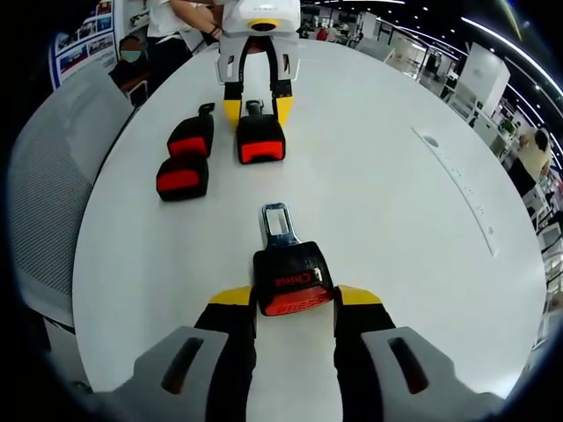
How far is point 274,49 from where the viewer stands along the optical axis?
16.6 cm

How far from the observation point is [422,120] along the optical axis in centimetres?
35.8

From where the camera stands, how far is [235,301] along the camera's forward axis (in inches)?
3.35

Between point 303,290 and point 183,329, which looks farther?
point 303,290

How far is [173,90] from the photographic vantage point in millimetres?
351

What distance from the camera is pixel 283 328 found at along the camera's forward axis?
11.7cm

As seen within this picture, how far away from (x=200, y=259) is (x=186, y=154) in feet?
0.366

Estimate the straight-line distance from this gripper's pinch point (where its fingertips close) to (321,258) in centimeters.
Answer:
3.4

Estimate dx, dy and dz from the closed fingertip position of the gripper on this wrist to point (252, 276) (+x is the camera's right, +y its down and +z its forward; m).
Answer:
(-0.032, -0.009, 0.012)

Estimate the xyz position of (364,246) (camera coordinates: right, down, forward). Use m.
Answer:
(0.070, 0.035, 0.159)

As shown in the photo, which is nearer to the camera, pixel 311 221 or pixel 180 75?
pixel 311 221

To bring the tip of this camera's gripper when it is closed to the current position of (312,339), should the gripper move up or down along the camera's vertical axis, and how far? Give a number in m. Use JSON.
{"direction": "down", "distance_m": 0.036}

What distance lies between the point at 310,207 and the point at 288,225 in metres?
0.034

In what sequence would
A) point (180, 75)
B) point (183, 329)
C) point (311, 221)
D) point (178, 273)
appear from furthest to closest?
point (180, 75)
point (311, 221)
point (178, 273)
point (183, 329)

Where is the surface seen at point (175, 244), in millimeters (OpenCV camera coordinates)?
(-101, 32, 144)

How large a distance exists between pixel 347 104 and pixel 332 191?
0.244 meters

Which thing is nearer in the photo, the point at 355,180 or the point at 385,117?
the point at 355,180

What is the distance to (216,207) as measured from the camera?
0.169 meters

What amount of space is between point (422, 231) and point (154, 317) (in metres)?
0.282

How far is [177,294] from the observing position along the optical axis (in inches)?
4.76

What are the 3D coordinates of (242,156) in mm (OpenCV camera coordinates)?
(-48, -56, 187)

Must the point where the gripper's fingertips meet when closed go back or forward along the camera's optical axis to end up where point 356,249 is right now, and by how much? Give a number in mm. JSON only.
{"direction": "forward", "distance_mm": 32}

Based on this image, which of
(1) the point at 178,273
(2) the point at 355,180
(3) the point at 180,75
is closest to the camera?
(1) the point at 178,273

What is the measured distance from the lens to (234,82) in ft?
0.581

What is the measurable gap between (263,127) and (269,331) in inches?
7.73

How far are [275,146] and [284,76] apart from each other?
99 millimetres

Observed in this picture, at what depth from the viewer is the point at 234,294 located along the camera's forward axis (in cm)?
9.3
